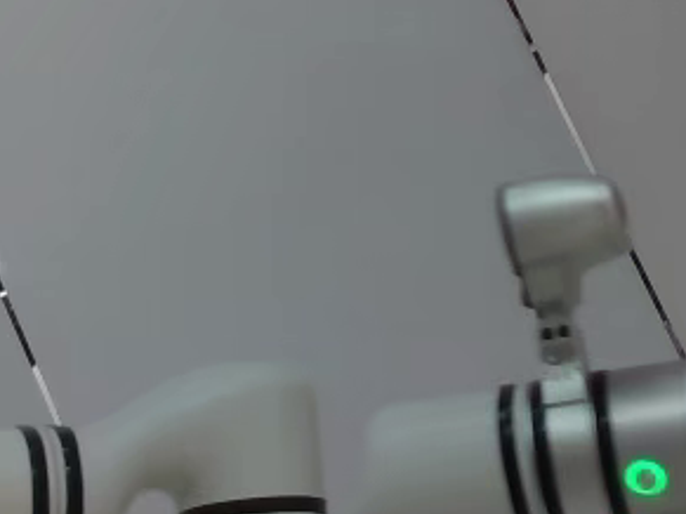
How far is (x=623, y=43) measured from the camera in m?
0.920

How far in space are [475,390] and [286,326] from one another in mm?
134

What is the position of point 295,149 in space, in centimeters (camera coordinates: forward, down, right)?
(95.5, -7.2, -3.2)

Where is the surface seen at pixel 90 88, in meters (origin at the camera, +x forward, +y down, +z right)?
(0.932, -0.109, -0.163)

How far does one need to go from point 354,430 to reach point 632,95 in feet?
0.938

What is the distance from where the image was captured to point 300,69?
96.6cm

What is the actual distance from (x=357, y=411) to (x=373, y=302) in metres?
0.072

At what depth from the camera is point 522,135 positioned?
0.994m

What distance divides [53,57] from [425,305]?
11.49 inches

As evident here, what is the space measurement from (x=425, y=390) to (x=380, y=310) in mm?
61

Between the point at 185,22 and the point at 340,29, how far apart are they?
0.348 ft

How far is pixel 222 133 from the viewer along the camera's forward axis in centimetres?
94.7

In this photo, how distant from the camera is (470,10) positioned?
1.002m

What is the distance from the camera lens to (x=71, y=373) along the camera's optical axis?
2.955 ft

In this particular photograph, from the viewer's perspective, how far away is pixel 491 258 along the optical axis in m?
0.972

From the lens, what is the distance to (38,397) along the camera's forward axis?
0.892 m

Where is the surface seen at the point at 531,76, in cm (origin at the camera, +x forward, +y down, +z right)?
(100.4, -12.8, 13.4)

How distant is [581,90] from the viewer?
983 mm
